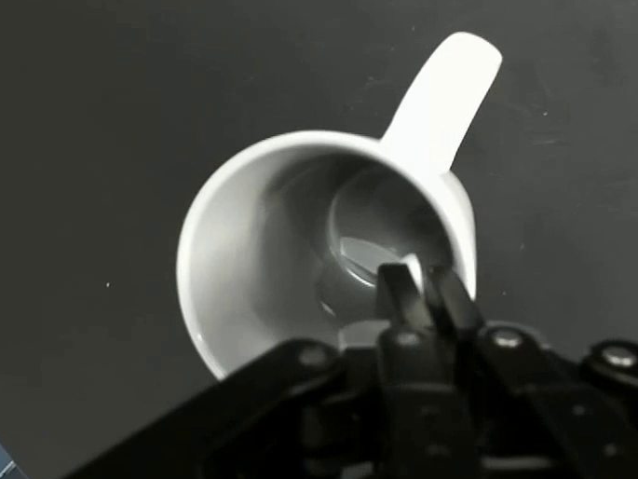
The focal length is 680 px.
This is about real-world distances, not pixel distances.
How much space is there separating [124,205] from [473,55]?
21.6cm

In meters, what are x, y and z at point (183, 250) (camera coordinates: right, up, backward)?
(-0.040, -0.003, -0.199)

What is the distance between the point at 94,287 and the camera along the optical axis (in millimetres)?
368

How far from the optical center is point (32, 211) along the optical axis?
0.371 meters

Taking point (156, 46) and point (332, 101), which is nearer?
point (332, 101)

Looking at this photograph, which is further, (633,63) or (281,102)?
(281,102)

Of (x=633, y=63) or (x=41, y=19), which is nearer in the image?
(x=633, y=63)

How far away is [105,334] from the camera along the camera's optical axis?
0.371m

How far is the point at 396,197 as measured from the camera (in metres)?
0.306

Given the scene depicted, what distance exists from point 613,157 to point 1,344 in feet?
1.106

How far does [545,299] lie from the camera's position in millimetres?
303

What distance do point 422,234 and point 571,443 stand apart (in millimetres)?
213

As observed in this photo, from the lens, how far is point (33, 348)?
38.6 cm

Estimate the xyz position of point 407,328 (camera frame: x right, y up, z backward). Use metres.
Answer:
(0.017, -0.017, -0.132)

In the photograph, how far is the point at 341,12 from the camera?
1.007ft

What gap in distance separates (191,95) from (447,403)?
0.866 feet

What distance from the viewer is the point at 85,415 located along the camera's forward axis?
38.3 cm
